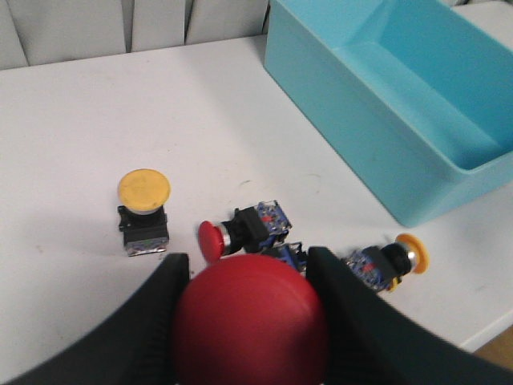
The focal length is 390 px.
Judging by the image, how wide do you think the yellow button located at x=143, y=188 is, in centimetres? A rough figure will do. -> 4 centimeters
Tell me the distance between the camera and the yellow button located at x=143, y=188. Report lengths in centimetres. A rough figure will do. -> 28 centimeters
